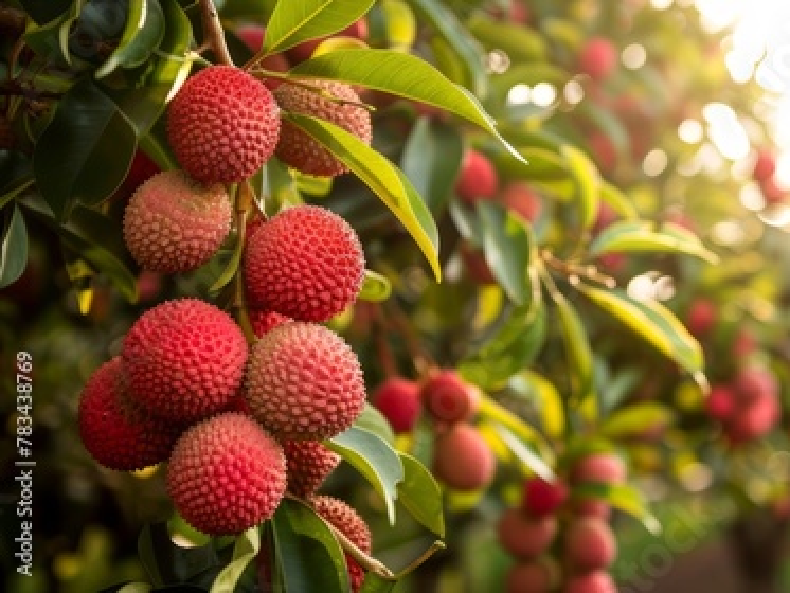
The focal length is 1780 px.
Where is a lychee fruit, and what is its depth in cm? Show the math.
Location: (183, 361)
Opposite edges: (130, 397), (236, 325)
Apparent size = √((236 − 130)² + (397 − 325)²) = 128 px
Physical size ≈ 3.4 cm
Distance from the camera = focal length × physical size ÷ apparent size = 1780 × 3.4 ÷ 128 = 47.3 cm
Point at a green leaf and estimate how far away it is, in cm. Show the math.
Location: (401, 81)
Opposite edges: (308, 60), (519, 155)
Apparent size = √((519 − 308)² + (155 − 60)²) = 231 px
Physical size ≈ 6.5 cm
Distance from the camera = focal length × physical size ÷ apparent size = 1780 × 6.5 ÷ 231 = 50.1 cm
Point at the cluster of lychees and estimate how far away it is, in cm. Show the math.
Location: (214, 358)
Opposite edges: (223, 532), (253, 79)
Apparent size = √((253 − 223)² + (532 − 79)²) = 454 px
Physical size ≈ 12.0 cm
Distance from the camera = focal length × physical size ÷ apparent size = 1780 × 12.0 ÷ 454 = 47.0 cm
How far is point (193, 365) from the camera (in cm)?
45.7
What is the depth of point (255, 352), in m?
0.47
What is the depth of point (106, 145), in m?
0.50
